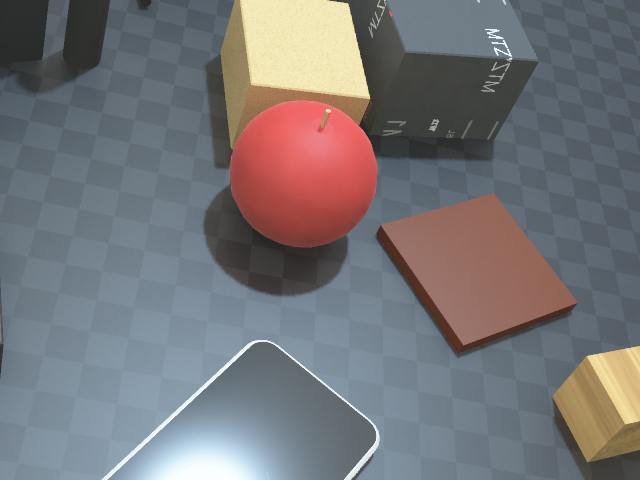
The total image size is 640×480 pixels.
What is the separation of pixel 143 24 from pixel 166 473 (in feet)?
0.94

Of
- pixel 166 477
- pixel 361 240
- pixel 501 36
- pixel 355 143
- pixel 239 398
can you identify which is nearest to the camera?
pixel 166 477

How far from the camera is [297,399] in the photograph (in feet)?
1.54

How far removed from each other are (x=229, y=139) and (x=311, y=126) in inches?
3.47

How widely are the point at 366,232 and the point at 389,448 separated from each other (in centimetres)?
12.7

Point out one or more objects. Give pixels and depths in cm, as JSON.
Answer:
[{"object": "box", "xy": [290, 59], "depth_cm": 55.0}]

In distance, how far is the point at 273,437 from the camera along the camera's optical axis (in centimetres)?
45.3

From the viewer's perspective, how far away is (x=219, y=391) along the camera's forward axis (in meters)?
0.46

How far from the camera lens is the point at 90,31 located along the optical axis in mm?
553

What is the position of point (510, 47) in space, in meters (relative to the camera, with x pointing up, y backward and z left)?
(0.107, -0.585, -0.106)

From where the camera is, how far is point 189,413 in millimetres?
449

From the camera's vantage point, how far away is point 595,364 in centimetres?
49.2

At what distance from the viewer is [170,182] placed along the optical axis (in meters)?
0.54

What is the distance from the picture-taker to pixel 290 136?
49.1 cm

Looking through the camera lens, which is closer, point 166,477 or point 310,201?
point 166,477

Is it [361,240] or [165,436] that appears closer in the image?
[165,436]

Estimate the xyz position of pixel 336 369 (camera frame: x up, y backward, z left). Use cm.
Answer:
(-6.1, -49.4, -0.8)

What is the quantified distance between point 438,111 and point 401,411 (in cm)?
19.1
